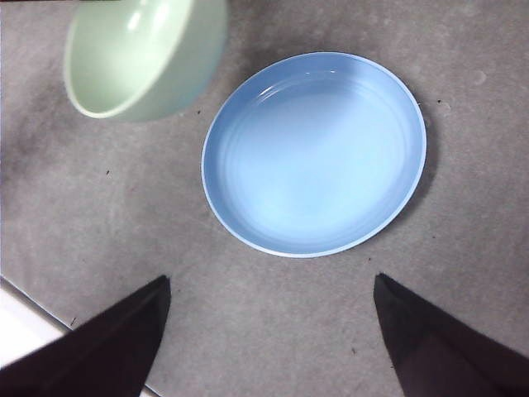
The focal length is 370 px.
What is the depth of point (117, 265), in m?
0.373
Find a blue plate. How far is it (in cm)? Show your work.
Pixel: (315, 152)
Endpoints: (202, 155), (425, 155)
Span in the image = 425 - 202 = 223 px
Physical span ≈ 19.8 cm
Distance = focal length · physical span / span in the image = 370 · 19.8 / 223 = 32.9 cm
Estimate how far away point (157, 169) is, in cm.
40.1
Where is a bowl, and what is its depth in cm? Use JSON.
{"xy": [140, 57], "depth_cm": 33.1}
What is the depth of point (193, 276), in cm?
34.6
